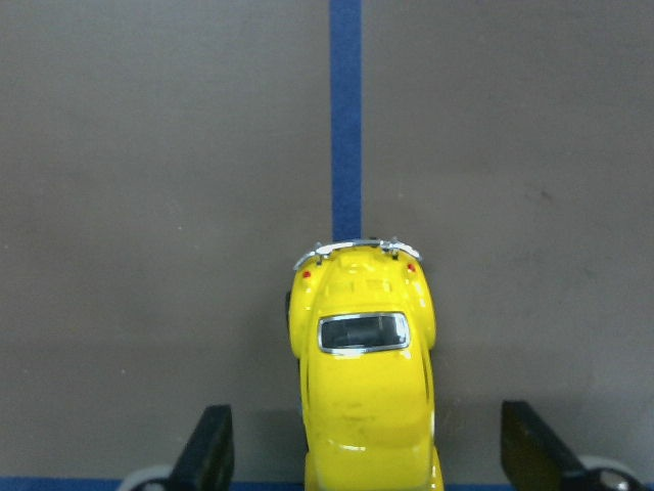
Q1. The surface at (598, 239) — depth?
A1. 6 in

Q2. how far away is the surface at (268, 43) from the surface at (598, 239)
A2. 5 in

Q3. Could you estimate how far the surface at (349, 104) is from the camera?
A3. 6 in

